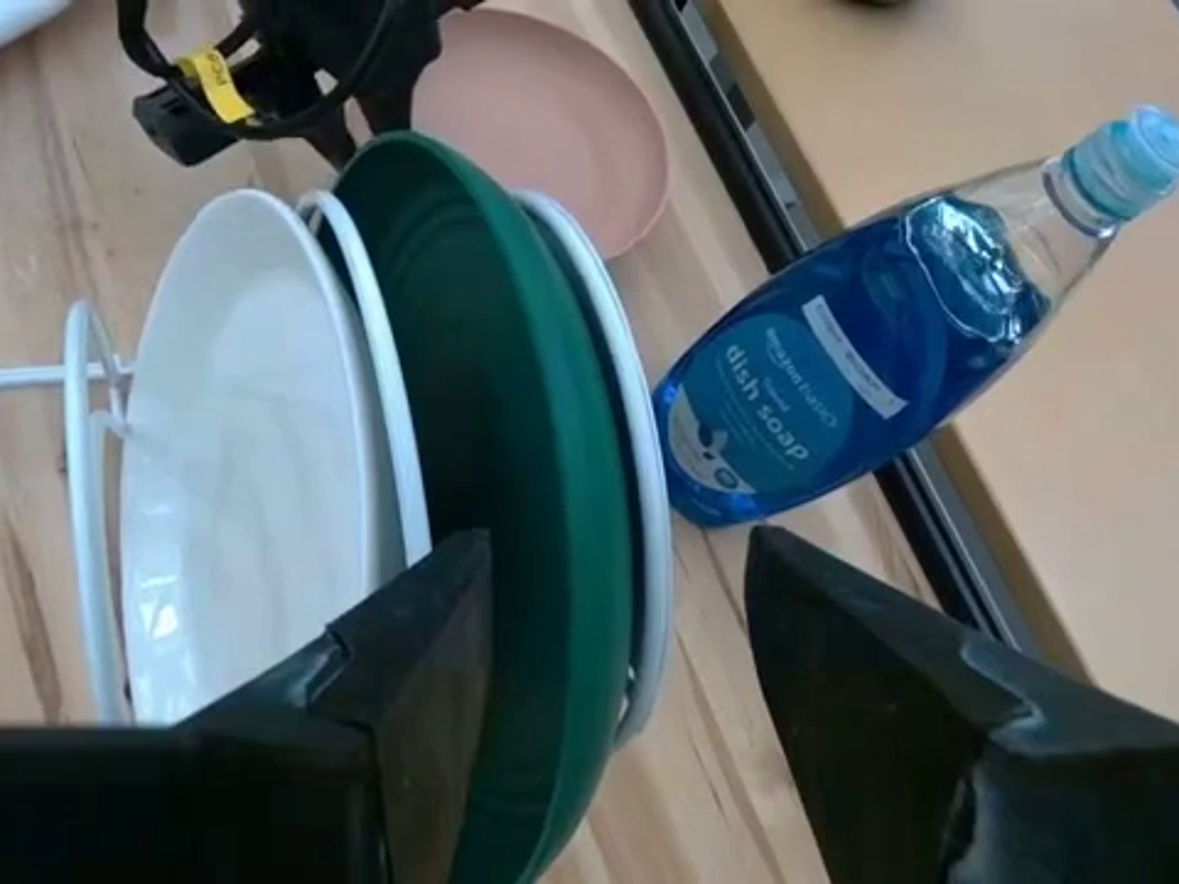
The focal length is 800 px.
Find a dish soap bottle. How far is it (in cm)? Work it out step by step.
Location: (890, 322)
Endpoints: (867, 222), (979, 390)
Size in pixels = √((979 - 867)² + (390 - 222)²) = 202 px
True size ≈ 7.9 cm
Distance = focal length × true size / size in pixels = 800 × 7.9 / 202 = 31.3 cm
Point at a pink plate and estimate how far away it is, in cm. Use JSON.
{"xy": [531, 101], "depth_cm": 52.7}
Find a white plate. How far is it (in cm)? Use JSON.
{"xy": [595, 290], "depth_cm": 19.3}
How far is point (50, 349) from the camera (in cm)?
37.5
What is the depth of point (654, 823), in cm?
39.1
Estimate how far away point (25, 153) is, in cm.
40.6
